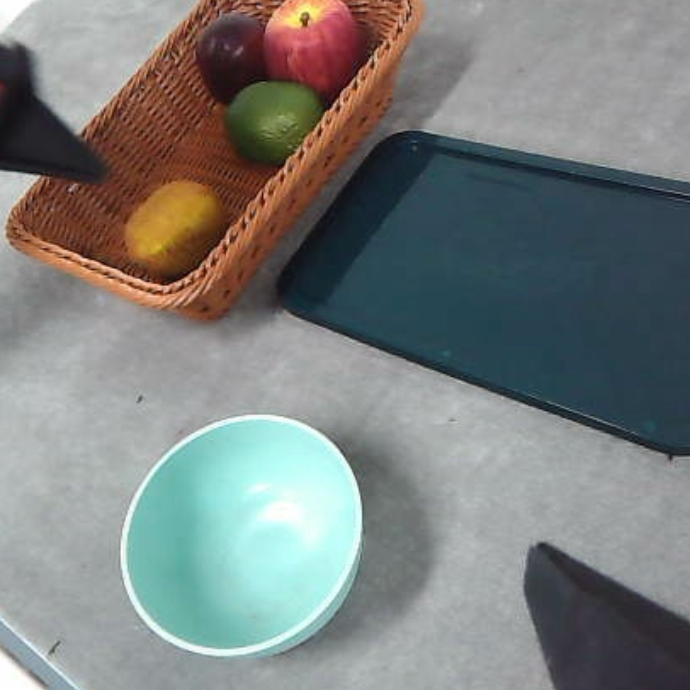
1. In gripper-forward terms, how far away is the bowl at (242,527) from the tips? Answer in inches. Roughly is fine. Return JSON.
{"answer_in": 10}
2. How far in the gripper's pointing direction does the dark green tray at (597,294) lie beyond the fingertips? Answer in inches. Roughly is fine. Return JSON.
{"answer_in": 12}
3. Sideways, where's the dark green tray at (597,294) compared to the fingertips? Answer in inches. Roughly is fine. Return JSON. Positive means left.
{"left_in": -8}
